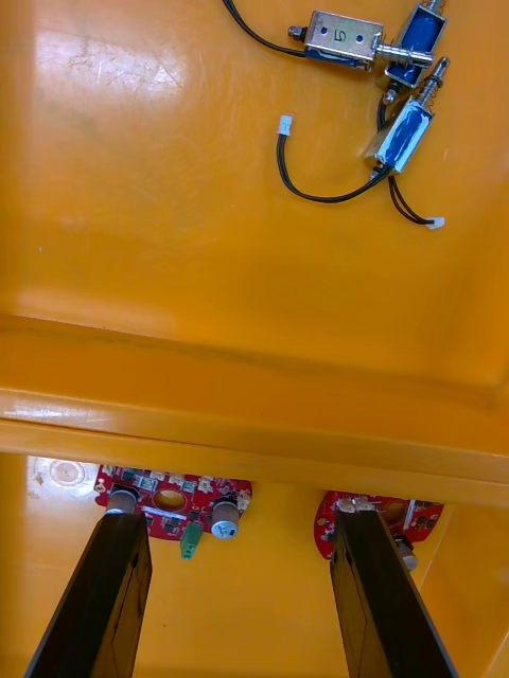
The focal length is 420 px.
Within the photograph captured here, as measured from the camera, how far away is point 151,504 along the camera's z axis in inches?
10.12

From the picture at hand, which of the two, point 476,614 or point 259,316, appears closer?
point 259,316

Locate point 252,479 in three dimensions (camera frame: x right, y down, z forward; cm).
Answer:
(0.4, 6.7, 18.4)

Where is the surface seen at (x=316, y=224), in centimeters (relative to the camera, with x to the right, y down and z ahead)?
(3.7, -5.3, 21.2)

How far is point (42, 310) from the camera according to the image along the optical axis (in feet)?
0.723

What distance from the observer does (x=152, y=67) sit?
0.186 m

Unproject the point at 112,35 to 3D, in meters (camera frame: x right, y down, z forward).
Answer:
(-0.058, -0.129, 0.181)

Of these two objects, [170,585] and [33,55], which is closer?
[33,55]

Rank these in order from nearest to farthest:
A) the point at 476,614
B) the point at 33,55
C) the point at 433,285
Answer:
the point at 33,55 < the point at 433,285 < the point at 476,614

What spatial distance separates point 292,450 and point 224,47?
18.2 centimetres

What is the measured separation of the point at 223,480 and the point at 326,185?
175mm

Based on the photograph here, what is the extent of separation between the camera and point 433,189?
0.209 metres

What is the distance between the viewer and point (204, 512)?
258 millimetres

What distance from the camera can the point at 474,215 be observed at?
0.215 m

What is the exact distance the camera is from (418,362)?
0.790ft

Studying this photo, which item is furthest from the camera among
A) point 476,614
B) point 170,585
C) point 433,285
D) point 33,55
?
point 170,585

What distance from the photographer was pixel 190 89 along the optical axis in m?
0.190

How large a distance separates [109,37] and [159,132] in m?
0.043

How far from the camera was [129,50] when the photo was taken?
0.183 metres

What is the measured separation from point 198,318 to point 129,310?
0.121 ft

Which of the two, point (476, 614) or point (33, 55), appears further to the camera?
point (476, 614)

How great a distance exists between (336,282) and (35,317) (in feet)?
0.532

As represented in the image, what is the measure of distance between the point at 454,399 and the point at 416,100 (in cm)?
15.3
